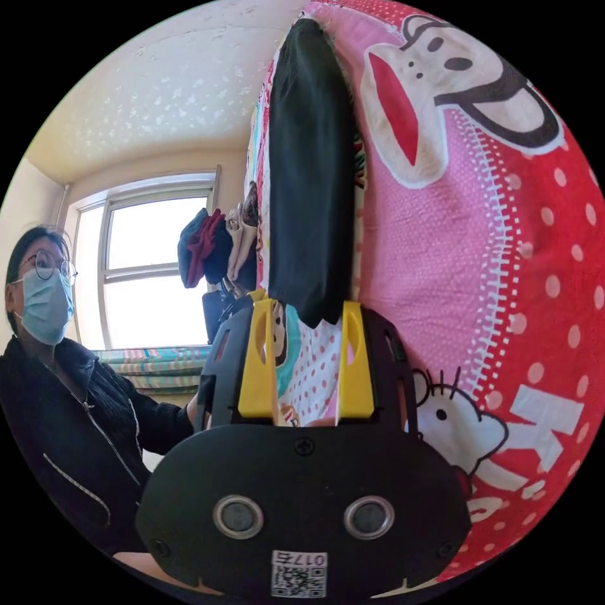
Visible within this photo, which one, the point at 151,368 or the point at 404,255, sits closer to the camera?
the point at 404,255

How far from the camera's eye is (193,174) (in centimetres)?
108.1

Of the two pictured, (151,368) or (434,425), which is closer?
(434,425)

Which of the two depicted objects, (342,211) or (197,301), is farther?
(197,301)

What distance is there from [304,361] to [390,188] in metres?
0.186

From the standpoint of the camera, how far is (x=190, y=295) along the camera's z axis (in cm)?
134.8

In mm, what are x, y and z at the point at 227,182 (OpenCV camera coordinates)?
(-607, -968, 1187)

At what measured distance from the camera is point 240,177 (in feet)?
3.973

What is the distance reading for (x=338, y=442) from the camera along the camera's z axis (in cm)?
4.3

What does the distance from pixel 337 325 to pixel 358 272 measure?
4.6cm

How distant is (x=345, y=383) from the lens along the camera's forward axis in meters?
0.067

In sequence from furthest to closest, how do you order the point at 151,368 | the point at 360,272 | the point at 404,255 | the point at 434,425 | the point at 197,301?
1. the point at 197,301
2. the point at 151,368
3. the point at 360,272
4. the point at 404,255
5. the point at 434,425

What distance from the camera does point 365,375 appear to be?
7.0cm

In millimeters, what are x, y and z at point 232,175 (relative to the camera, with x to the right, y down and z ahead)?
(-573, -1037, 1187)

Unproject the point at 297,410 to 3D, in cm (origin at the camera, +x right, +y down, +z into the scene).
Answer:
(-0.6, 12.9, 19.2)

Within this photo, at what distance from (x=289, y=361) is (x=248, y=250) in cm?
46.1

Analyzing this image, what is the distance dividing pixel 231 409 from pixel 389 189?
0.461 ft

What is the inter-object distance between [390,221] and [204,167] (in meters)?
1.697

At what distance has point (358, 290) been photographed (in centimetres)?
12.3

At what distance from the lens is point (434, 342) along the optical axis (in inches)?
2.56

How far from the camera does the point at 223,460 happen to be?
3.7cm

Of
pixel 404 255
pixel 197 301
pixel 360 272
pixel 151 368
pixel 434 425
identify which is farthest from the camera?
pixel 197 301

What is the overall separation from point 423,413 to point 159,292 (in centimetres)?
174.0
